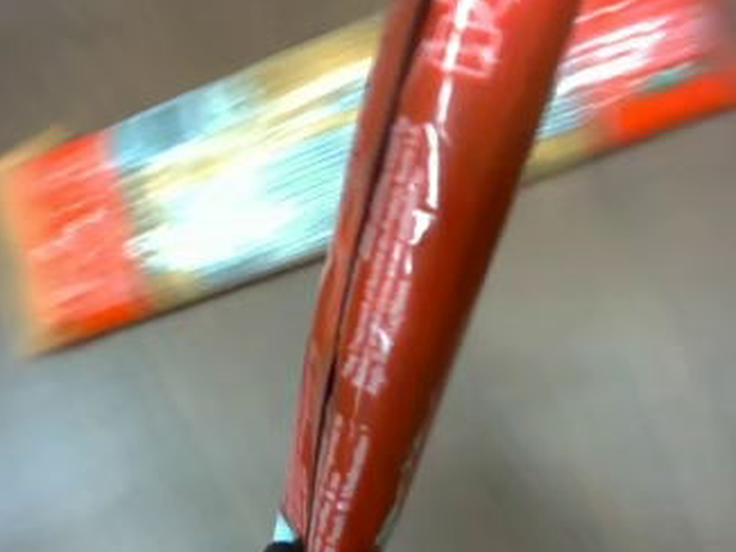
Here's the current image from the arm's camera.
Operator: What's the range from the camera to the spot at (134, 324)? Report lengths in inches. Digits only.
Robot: 12.7
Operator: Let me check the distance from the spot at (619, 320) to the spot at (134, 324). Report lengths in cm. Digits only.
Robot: 20.5
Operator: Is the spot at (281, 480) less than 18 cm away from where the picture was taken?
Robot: No.
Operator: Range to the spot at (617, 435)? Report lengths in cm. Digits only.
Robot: 28.4
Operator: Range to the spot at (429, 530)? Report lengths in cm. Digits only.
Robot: 28.8
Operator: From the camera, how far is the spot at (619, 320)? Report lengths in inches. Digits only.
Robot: 11.5
